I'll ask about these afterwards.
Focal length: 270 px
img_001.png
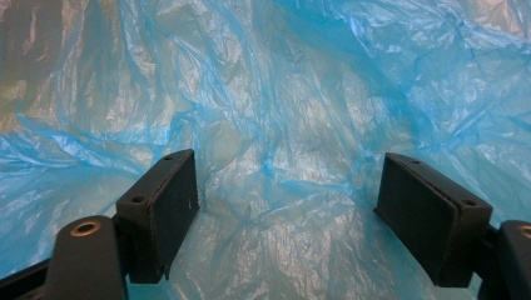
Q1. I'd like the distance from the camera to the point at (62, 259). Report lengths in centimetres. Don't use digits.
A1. five centimetres

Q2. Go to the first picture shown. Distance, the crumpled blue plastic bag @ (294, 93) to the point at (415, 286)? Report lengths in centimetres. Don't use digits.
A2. nine centimetres

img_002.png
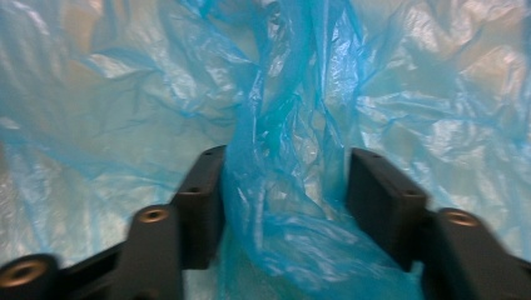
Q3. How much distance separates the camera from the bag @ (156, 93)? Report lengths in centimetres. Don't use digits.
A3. twelve centimetres

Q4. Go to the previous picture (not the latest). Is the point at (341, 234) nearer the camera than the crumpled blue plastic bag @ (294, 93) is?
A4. yep

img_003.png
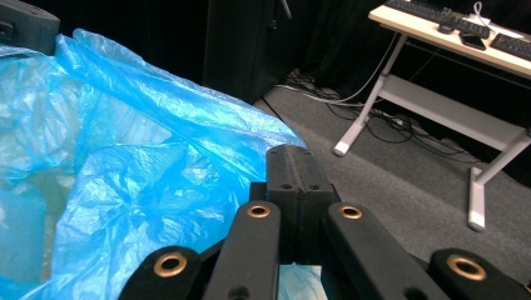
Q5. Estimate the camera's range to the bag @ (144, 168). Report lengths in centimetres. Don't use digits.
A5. fifteen centimetres

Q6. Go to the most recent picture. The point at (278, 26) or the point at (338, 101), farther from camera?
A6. the point at (338, 101)

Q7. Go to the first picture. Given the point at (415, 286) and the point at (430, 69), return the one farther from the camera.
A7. the point at (430, 69)

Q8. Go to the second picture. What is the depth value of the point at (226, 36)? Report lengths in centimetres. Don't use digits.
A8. fourteen centimetres

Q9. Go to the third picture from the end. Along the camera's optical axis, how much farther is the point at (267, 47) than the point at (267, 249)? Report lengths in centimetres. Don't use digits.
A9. five centimetres

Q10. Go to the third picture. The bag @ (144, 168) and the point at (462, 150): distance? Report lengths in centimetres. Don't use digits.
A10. two hundred twelve centimetres

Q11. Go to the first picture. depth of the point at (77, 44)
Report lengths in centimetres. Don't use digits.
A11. fourteen centimetres

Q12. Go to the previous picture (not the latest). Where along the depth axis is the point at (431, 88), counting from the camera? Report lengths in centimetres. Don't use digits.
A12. twelve centimetres

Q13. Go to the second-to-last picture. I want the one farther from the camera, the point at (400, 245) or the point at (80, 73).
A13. the point at (80, 73)

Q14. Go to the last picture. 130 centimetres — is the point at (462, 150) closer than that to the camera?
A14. nope

